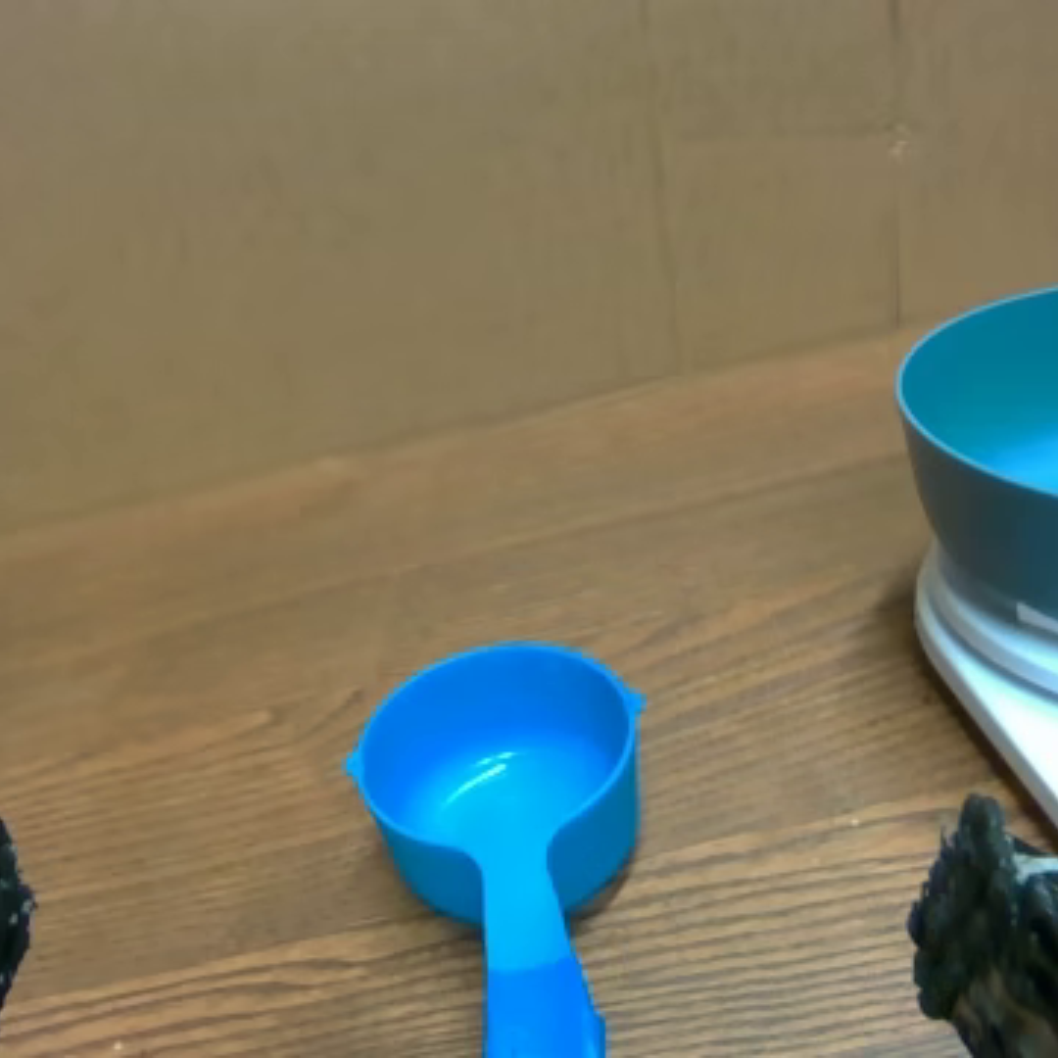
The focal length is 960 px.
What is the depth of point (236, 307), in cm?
57.4
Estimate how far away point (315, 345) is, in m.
0.590
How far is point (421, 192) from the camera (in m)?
0.555
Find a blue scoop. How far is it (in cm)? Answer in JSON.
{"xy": [498, 747], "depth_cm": 33.6}
